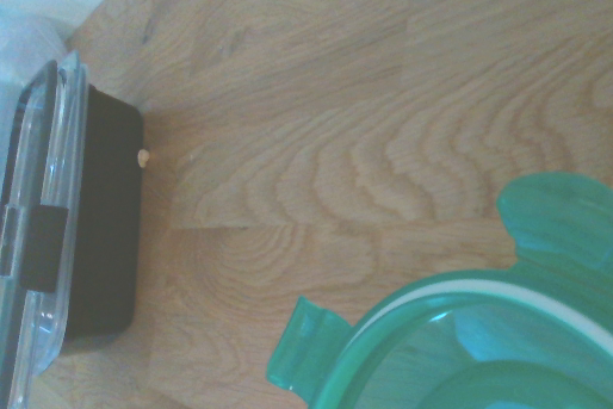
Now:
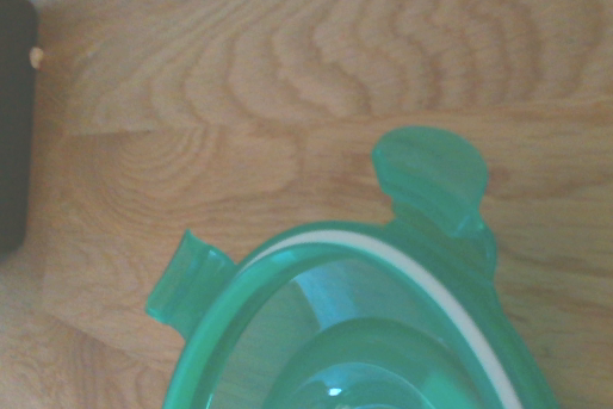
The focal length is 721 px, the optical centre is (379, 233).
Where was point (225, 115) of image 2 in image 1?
[311, 215]
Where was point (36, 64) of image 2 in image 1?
[143, 164]
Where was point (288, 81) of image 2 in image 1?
[364, 188]
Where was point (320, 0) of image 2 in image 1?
[390, 121]
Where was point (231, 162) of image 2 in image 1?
[316, 257]
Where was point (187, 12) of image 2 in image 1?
[277, 126]
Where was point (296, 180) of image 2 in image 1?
[372, 274]
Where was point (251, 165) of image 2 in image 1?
[333, 259]
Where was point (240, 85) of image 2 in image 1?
[323, 190]
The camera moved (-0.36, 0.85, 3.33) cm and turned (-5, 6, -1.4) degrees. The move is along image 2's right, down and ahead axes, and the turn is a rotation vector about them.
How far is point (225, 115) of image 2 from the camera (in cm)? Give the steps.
Same point in image 1: (311, 215)
Lens distortion: small
With the camera's turn undone = (311, 215) rotated by (5, -6, 1.4) degrees = (234, 148)
Parallax in y = 148 − 115 = 33 px
Pixels from centre = 148 − 233 = -85 px
Depth = (focal length × move down − pixels from centre × move ahead) ÷ parallax = (721 × 0.85 − (-85) × 3.33) ÷ 33 = (612.85 − (-283.05)) ÷ 33 = 895.9 ÷ 33 = 27.1 cm
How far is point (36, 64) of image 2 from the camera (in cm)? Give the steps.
Same point in image 1: (143, 164)
Lens distortion: small
With the camera's turn undone = (143, 164) rotated by (5, -6, 1.4) degrees = (55, 88)
Parallax in y = 88 − 64 = 24 px
Pixels from centre = 88 − 233 = -145 px
Depth = (focal length × move down − pixels from centre × move ahead) ÷ parallax = (721 × 0.85 − (-145) × 3.33) ÷ 24 = (612.85 − (-482.85)) ÷ 24 = 1095.7 ÷ 24 = 45.7 cm
